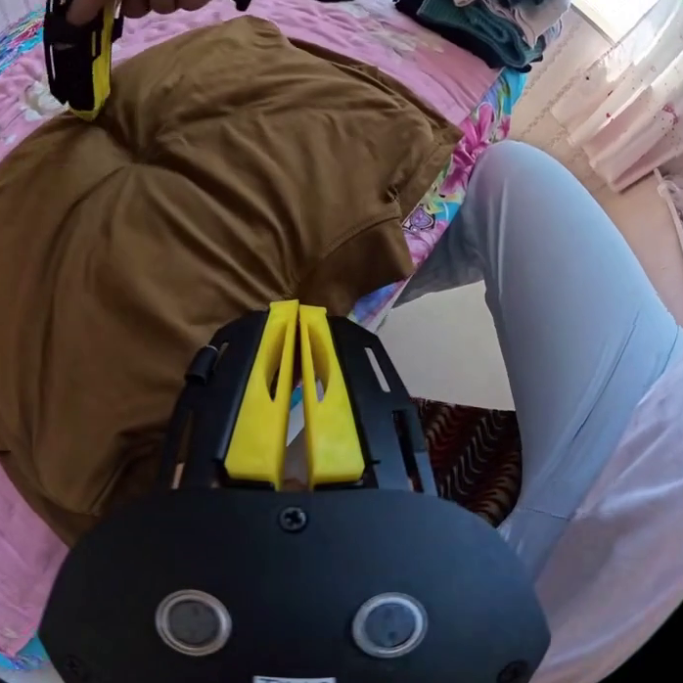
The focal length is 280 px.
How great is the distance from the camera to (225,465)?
0.063 metres

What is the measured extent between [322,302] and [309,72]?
8.55 inches

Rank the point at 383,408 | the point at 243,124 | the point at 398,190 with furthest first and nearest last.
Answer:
the point at 398,190, the point at 243,124, the point at 383,408

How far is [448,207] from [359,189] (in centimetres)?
14.2

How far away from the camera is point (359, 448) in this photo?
72 mm

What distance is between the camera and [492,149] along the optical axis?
0.971 feet

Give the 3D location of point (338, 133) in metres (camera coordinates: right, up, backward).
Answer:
(0.002, 0.171, -0.187)

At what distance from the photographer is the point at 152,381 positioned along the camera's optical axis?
132 millimetres

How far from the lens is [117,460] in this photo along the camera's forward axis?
0.377 ft

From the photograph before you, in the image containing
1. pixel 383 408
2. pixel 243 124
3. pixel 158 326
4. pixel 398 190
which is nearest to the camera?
pixel 383 408

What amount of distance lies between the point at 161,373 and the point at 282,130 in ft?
0.654

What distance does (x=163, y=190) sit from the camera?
0.463 ft

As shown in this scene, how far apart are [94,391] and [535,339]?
1.182 ft

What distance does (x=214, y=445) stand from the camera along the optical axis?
64 mm

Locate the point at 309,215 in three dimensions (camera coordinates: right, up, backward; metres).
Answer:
(-0.021, 0.086, -0.175)

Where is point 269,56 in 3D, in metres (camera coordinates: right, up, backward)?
(-0.060, 0.275, -0.168)

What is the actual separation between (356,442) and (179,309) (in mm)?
126

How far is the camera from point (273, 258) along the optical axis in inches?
6.50

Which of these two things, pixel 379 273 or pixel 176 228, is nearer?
pixel 176 228

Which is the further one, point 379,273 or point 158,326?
point 379,273

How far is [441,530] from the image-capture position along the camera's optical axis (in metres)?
0.051

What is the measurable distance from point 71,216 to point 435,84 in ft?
1.432

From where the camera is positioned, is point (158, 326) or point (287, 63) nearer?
point (158, 326)
